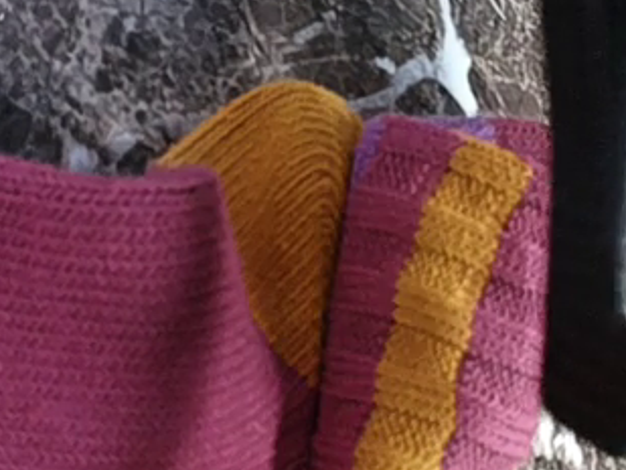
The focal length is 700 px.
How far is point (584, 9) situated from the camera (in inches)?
2.92

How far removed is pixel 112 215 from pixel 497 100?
0.112 meters

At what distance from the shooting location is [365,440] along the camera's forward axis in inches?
3.47

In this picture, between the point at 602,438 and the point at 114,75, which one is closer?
the point at 602,438

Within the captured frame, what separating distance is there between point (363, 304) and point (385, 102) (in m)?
0.056

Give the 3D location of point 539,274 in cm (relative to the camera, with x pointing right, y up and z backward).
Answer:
(3.2, -0.6, -9.4)

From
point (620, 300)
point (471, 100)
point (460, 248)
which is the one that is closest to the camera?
point (620, 300)

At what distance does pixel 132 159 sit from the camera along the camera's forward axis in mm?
99

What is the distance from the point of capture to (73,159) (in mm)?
93

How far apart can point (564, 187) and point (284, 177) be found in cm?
4.1

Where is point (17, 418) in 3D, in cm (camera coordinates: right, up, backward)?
(-3.4, -2.1, -7.3)

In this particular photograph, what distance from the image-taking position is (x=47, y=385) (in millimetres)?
76

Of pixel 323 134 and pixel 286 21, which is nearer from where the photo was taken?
pixel 323 134

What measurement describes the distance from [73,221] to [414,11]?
0.102m

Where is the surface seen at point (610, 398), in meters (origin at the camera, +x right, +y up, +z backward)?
(0.034, -0.019, -0.073)

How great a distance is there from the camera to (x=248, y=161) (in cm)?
10.1

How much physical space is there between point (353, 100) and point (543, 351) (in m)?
0.068

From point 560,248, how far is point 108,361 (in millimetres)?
55

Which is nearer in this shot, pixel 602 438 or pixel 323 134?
pixel 602 438

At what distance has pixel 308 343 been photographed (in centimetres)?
9.8

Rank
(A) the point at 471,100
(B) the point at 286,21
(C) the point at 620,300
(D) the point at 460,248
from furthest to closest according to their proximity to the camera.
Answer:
(A) the point at 471,100
(B) the point at 286,21
(D) the point at 460,248
(C) the point at 620,300

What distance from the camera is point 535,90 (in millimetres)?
178

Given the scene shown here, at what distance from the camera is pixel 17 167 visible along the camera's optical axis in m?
0.075
